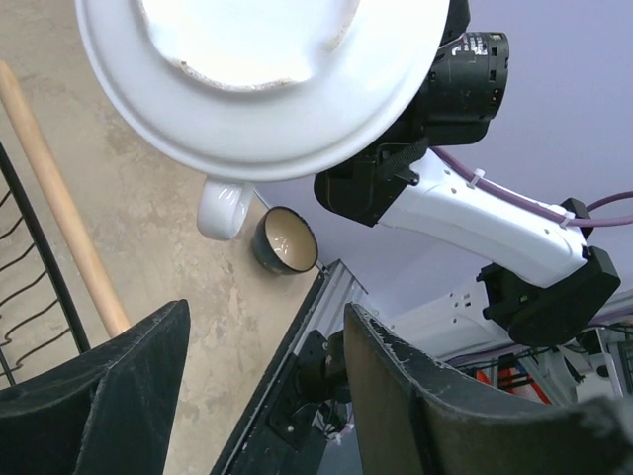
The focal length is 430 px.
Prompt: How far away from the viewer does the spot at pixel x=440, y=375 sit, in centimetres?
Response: 8.6 cm

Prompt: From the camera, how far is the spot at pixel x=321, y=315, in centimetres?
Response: 79.5 cm

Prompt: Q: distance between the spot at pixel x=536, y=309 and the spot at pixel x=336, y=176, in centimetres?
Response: 23.6 cm

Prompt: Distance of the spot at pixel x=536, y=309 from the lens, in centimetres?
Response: 40.5 cm

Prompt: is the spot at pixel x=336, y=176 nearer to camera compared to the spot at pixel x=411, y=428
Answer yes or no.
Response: No

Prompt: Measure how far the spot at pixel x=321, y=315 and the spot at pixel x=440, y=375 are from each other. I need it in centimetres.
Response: 71.9 cm

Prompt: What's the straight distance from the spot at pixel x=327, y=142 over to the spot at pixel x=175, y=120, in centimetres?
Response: 4.2 cm

